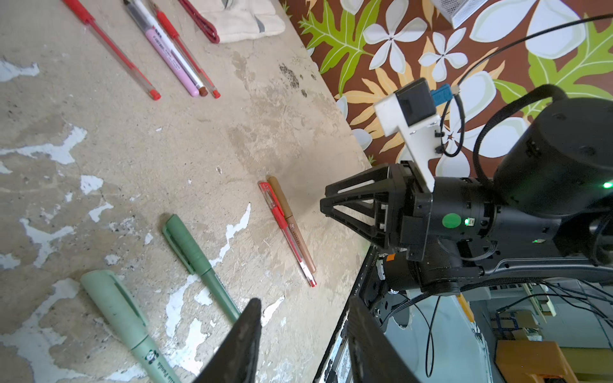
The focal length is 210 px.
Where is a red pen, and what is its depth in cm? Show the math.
Location: (265, 186)
Opposite edges: (263, 181), (313, 287)
Size in pixels = sqrt((313 - 263)^2 + (287 - 181)^2) = 117 px
Real size: about 15.0 cm
Depth = focal length * real size / size in pixels = 210 * 15.0 / 117 = 26.9 cm
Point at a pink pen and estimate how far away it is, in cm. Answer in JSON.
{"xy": [154, 39], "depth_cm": 25.0}
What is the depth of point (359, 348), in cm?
7.8
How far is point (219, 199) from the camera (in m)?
0.244
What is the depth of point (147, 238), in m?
0.185
